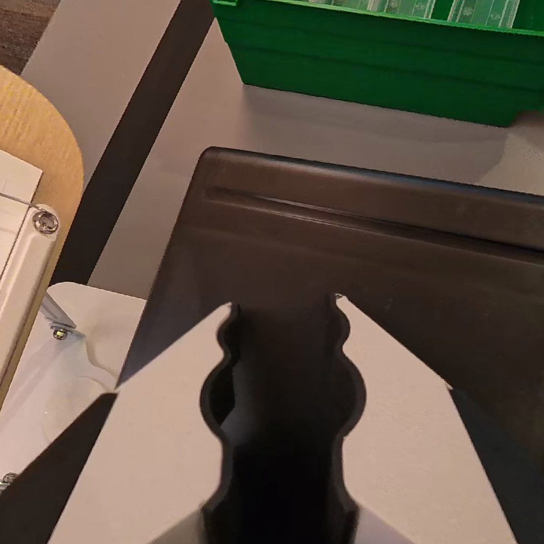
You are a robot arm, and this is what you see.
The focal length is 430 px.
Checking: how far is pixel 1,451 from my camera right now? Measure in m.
about 0.357 m
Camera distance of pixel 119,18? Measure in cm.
about 55.1 cm
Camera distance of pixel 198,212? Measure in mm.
about 178 mm
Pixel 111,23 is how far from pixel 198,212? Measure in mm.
about 471 mm
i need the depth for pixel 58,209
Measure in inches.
about 10.1 in
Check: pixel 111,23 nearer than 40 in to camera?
yes
